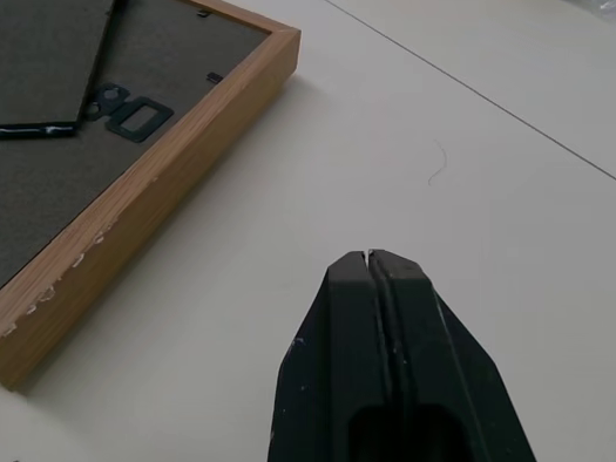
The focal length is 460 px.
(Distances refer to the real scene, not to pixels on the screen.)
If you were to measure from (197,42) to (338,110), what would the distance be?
6.9 centimetres

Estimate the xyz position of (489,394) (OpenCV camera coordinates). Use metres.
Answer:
(0.024, 0.022, 0.061)

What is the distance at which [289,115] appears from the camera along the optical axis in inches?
8.18

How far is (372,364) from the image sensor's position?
0.205 feet

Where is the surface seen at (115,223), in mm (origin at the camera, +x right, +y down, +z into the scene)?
(-55, -2, 134)

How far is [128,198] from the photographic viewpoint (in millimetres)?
139

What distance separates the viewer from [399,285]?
0.237ft

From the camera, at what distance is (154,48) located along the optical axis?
19.1 centimetres

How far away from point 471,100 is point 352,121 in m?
0.074

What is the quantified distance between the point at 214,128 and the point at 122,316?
7.4 cm

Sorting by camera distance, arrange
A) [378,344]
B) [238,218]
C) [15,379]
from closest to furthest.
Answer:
[378,344] < [15,379] < [238,218]

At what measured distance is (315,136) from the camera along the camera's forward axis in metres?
0.200

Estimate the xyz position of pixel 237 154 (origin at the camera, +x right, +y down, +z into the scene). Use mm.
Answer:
(-28, -31, 187)

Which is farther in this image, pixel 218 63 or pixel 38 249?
pixel 218 63

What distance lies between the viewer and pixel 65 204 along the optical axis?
0.446ft

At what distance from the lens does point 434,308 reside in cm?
6.8

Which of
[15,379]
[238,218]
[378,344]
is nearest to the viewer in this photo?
[378,344]

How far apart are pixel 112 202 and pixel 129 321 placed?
0.117ft

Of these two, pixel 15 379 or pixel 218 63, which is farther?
pixel 218 63

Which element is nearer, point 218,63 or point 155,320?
point 155,320

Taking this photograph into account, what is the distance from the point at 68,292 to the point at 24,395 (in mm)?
28

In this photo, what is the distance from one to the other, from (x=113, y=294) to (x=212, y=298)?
30mm

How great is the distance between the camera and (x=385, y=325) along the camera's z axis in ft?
0.227
